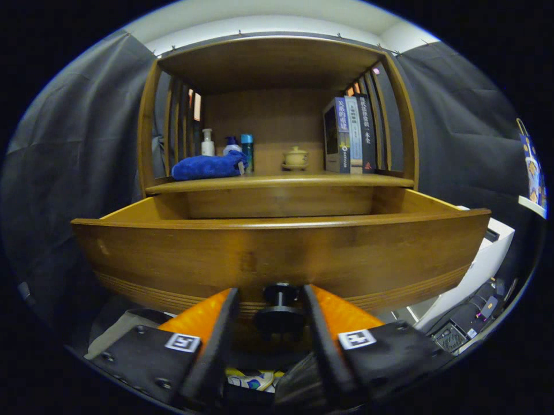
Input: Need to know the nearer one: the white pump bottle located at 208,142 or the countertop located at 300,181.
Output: The countertop
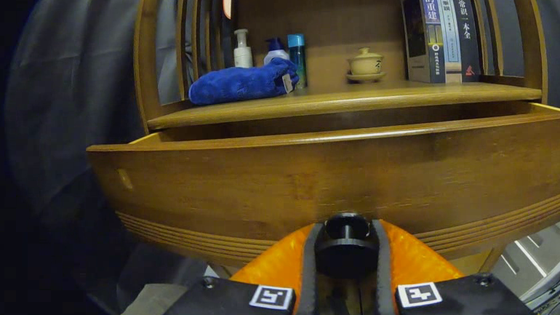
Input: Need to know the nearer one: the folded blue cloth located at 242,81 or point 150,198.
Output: Point 150,198
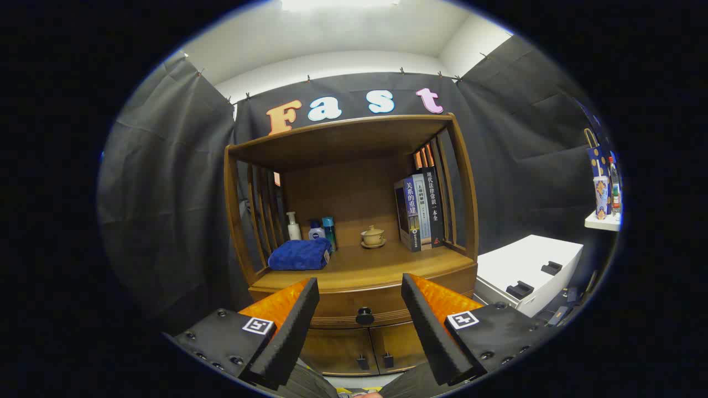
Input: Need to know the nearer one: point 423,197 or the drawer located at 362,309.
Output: The drawer located at 362,309
